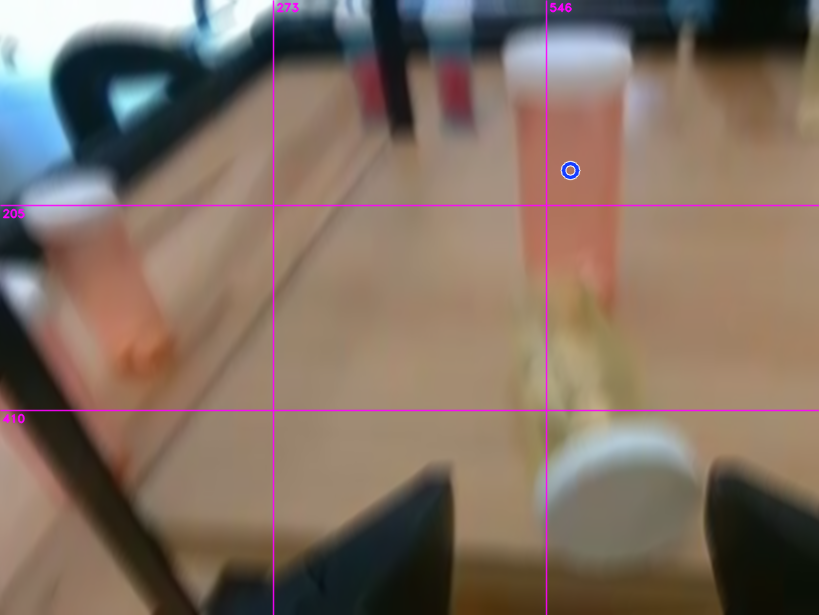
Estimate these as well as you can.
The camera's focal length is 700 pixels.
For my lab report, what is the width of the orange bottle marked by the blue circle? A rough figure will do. 2 centimetres
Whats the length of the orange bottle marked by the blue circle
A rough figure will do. 5 centimetres
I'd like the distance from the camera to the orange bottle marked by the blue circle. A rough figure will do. 15 centimetres
